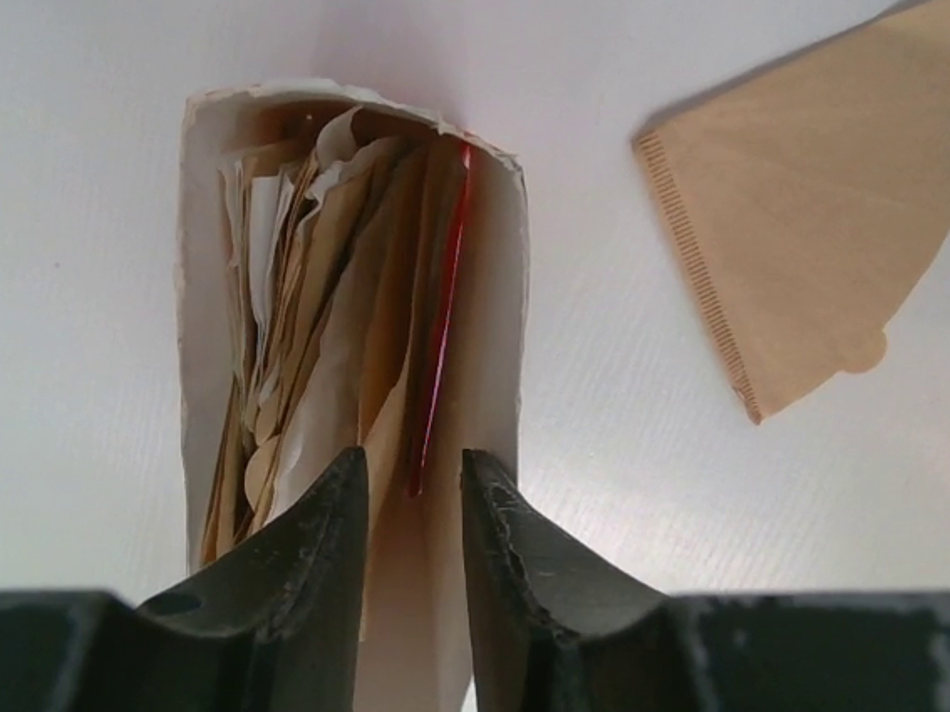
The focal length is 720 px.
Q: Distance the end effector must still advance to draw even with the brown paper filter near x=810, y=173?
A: 120 mm
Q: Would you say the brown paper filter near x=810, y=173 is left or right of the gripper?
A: Right
